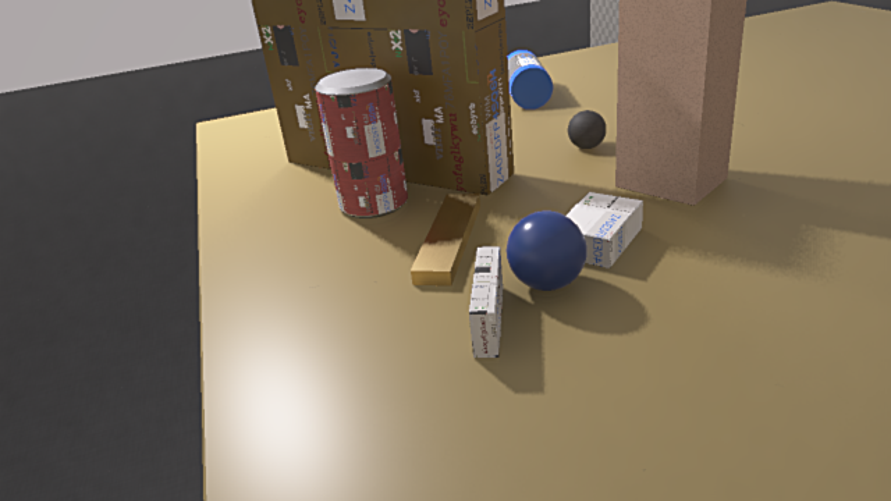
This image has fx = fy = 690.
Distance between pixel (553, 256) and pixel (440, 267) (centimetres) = 9.3 cm
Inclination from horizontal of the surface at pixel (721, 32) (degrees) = 90 degrees
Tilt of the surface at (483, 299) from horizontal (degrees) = 0 degrees
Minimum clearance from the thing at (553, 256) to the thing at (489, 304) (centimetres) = 0.4 cm
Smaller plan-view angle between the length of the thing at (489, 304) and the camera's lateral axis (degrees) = 84 degrees
